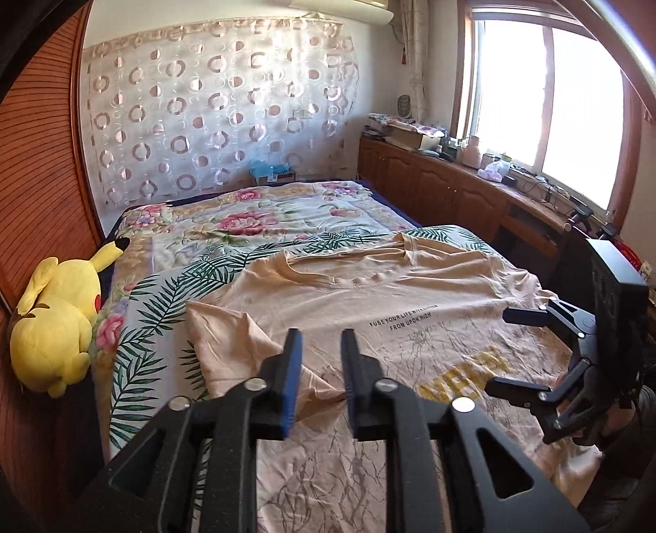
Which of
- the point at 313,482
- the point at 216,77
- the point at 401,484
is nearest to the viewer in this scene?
the point at 401,484

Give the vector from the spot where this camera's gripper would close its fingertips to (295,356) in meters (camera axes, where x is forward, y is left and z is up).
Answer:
(-0.035, 0.010, 0.003)

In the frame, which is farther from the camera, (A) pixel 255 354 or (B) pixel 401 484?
(A) pixel 255 354

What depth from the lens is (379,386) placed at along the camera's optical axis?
0.074 metres

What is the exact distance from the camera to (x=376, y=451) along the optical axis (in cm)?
16.4

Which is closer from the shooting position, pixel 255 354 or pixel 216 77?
pixel 255 354

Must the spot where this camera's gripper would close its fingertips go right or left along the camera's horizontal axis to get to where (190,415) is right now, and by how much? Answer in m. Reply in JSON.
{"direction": "left", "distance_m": 0.039}

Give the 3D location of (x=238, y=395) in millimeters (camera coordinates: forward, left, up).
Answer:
(70, 26, -37)

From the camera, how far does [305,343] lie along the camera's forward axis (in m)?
0.245

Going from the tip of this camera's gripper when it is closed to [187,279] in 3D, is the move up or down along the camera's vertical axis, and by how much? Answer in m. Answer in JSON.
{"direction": "up", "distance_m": 0.029}

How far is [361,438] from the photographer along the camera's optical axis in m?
0.064

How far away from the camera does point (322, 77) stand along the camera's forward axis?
156.8 cm

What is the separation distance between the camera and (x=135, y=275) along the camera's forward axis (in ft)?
2.125

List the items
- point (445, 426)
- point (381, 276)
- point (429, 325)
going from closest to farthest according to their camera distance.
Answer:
point (445, 426) → point (429, 325) → point (381, 276)

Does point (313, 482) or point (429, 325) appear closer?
point (313, 482)

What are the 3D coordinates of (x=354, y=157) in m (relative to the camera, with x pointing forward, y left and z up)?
(2.110, -0.303, 1.069)

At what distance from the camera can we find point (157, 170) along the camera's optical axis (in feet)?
4.850

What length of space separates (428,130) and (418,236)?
1.636 metres

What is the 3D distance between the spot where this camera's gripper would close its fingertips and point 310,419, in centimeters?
10.0

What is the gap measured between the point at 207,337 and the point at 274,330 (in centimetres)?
7.1

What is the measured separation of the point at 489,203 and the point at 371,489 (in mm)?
1475

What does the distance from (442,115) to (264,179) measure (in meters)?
1.523

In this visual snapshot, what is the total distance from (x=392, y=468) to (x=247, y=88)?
2.066 metres

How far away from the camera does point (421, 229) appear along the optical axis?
0.473 m

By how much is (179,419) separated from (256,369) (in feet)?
0.547

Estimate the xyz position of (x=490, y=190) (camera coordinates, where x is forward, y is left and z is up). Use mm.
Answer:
(1124, -944, 470)

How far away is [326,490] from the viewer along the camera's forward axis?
13.7 cm
